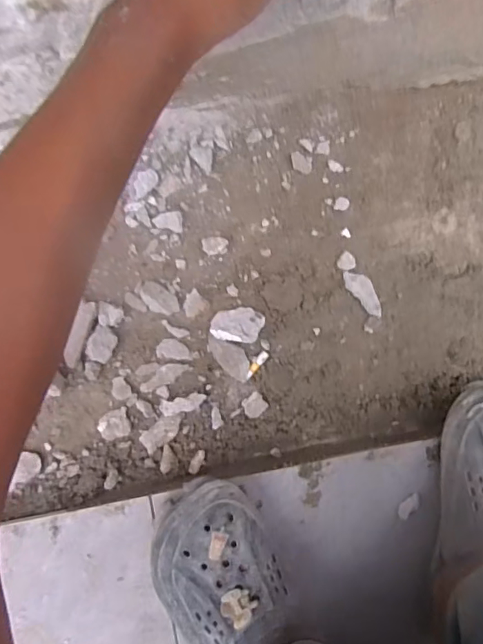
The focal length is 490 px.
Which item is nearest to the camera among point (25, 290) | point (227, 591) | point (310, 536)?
point (25, 290)

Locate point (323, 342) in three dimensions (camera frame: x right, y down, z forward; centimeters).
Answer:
(8.4, 2.0, 49.6)

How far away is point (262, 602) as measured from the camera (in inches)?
15.69

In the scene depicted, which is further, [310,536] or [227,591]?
[310,536]

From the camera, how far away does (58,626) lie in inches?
17.05

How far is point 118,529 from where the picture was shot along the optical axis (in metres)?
0.444

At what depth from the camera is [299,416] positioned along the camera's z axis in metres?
0.495

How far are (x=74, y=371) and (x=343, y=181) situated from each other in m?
0.323

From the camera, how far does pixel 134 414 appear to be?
479mm

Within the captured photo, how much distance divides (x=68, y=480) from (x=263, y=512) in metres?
0.189

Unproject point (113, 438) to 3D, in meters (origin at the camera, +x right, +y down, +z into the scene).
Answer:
(-0.125, 0.114, 0.477)

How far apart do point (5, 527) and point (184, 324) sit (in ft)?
0.792

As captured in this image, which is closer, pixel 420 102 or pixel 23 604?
pixel 23 604

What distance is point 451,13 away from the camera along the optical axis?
0.353 m

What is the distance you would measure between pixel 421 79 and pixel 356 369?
11.08 inches

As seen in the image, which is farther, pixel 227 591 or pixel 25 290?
pixel 227 591

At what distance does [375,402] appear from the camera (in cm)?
50.2

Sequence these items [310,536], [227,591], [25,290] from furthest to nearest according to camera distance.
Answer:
[310,536]
[227,591]
[25,290]

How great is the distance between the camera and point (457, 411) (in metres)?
0.447

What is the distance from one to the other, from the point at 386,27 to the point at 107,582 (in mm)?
514

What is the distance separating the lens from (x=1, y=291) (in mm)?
183

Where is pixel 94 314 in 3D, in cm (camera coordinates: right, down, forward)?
(-13.8, -0.7, 45.7)

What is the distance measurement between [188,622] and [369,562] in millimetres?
178
